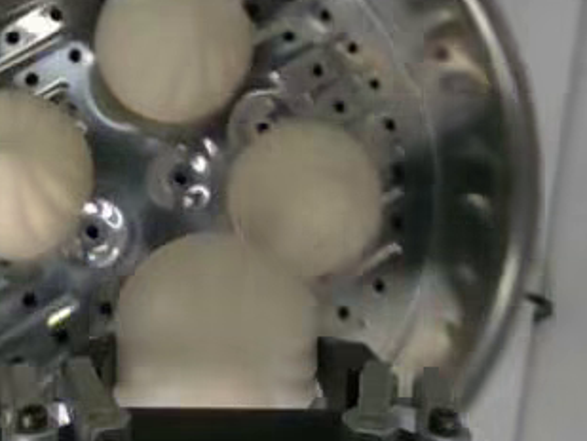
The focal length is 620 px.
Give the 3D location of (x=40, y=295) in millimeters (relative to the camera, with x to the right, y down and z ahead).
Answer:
(-122, 37, 286)

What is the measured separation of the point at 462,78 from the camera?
30.5 centimetres

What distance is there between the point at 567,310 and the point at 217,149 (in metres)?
0.336

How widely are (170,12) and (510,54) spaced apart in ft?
0.495

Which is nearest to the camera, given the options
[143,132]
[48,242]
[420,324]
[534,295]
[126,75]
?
[48,242]

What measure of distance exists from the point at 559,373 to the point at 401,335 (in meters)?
0.235

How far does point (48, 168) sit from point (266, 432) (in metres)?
0.150

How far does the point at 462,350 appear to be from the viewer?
282 mm

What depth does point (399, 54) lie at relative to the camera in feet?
1.125

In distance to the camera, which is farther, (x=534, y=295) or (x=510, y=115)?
(x=534, y=295)

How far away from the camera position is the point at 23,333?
0.925 feet

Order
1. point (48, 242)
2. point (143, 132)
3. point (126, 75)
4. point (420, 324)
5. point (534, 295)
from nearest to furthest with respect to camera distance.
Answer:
point (48, 242)
point (126, 75)
point (143, 132)
point (420, 324)
point (534, 295)

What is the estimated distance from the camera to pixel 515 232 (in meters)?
0.284

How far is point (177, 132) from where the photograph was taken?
1.021 ft

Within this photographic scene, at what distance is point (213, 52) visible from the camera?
0.917ft

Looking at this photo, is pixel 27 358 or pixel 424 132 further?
pixel 424 132

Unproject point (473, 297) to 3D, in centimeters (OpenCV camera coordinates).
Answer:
(7.8, 3.4, 29.4)

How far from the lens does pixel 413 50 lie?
0.333 m

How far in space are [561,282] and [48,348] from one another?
0.405 metres

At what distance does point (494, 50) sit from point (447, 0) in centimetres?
3.2

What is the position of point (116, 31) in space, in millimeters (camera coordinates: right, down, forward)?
(-82, -87, 276)

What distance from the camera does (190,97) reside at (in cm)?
28.5

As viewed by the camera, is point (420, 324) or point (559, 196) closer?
point (420, 324)
